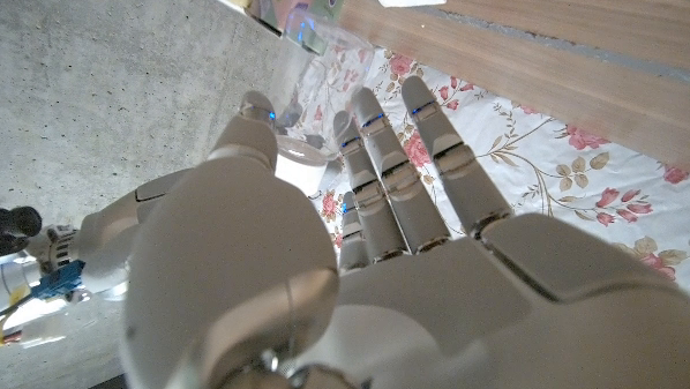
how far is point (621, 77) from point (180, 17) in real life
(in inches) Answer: The distance is about 32.1 inches.
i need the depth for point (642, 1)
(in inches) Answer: Estimated at 5.5 inches.
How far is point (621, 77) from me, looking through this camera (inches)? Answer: Maybe 8.4 inches.
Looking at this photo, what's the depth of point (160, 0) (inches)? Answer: I'd say 23.3 inches.
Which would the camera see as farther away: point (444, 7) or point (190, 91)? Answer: Point (190, 91).
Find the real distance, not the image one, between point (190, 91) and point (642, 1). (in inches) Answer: Just about 33.5 inches.
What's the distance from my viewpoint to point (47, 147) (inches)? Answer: Roughly 23.1 inches from the viewpoint.
